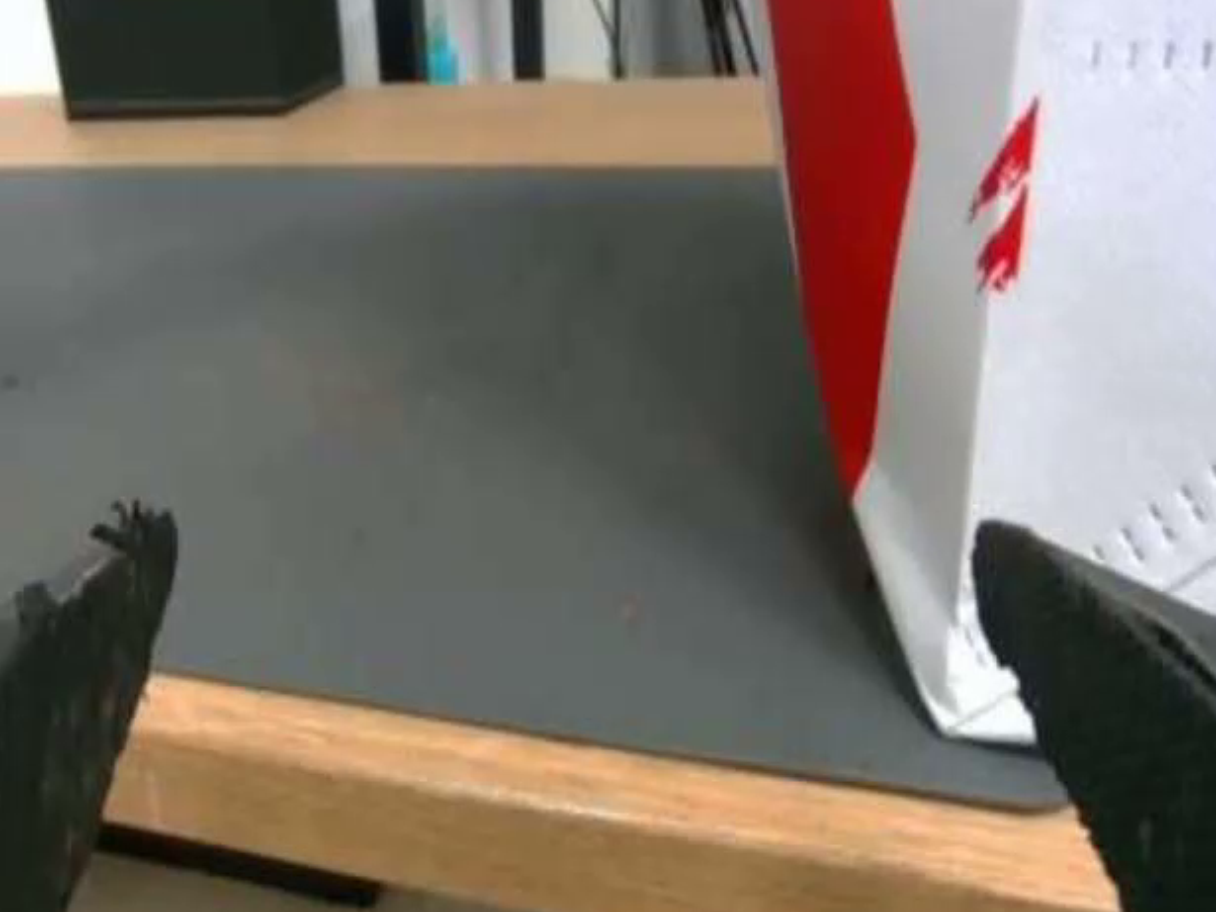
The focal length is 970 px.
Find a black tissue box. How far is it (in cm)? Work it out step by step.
Position in the image: (198, 26)
Edge pixels: (55, 42), (336, 16)
Size in pixels = √((336 − 55)² + (42 − 16)²) = 282 px
True size ≈ 22.9 cm
Distance = focal length × true size / size in pixels = 970 × 22.9 / 282 = 78.8 cm
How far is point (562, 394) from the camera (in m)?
0.35
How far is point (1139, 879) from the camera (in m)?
0.10
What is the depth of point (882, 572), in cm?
24.4
